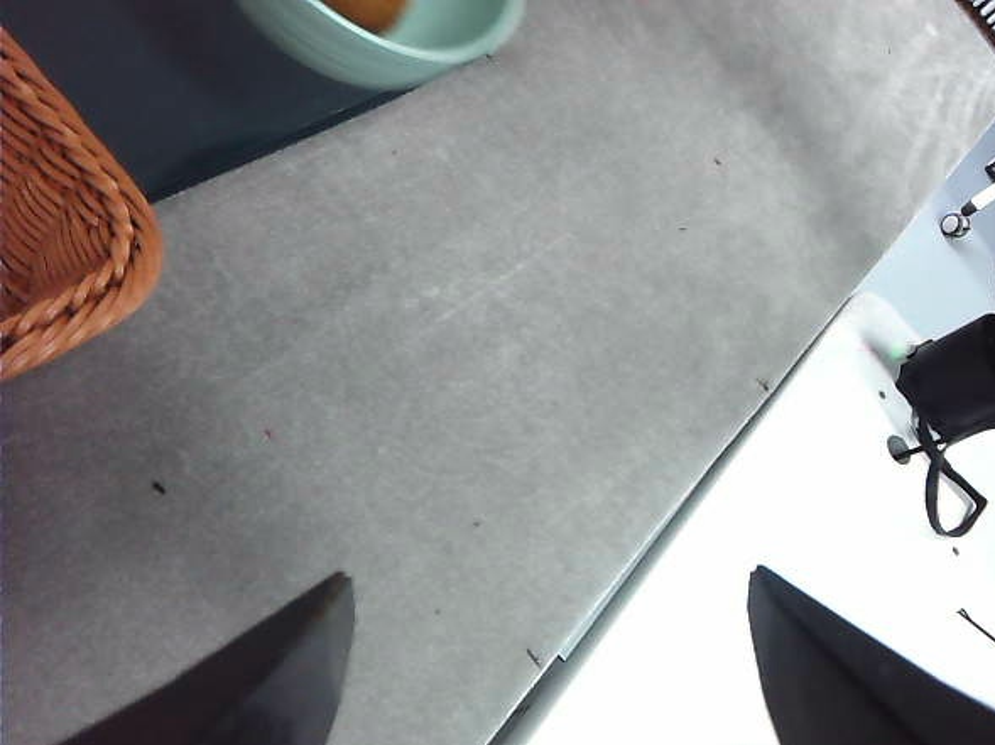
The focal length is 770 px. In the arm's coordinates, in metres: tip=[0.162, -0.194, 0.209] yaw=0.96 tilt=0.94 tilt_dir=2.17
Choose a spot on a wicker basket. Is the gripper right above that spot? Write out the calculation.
Wicker basket: at (80, 237)
Spot straight below the gripper: (330, 722)
Offset right in the picture ≈ -0.108 m
Offset up in the picture ≈ 0.133 m
Picture right, in the arm's axes = (cos(yaw), sin(yaw)) = (cos(0.96), sin(0.96)) = (0.574, 0.819)
Picture up, in the arm's axes = (-sin(yaw), cos(yaw)) = (-0.819, 0.574)
Move = offset right · picture right + offset up · picture up = -0.108 · (0.574, 0.819) + 0.133 · (-0.819, 0.574) = (-0.171, -0.012) m
Target = tip + move = (0.162, -0.194) + (-0.171, -0.012) = (-0.009, -0.206) m
Length of the move = √((-0.171)² + (-0.012)²) = 0.171 m
Lined up (within 0.02 m)? 0.171 ≥ 0.02, so no
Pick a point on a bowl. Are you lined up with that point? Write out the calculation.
Bowl: at (436, 34)
Spot straight below the gripper: (330, 722)
Offset right in the picture ≈ 0.005 m
Offset up in the picture ≈ 0.334 m
Picture right, in the arm's axes = (cos(yaw), sin(yaw)) = (cos(0.96), sin(0.96)) = (0.574, 0.819)
Picture up, in the arm's axes = (-sin(yaw), cos(yaw)) = (-0.819, 0.574)
Move = offset right · picture right + offset up · picture up = 0.005 · (0.574, 0.819) + 0.334 · (-0.819, 0.574) = (-0.271, 0.196) m
Target = tip + move = (0.162, -0.194) + (-0.271, 0.196) = (-0.109, 0.002) m
Length of the move = √((-0.271)² + 0.196²) = 0.334 m
Lined up (within 0.02 m)? 0.334 ≥ 0.02, so no
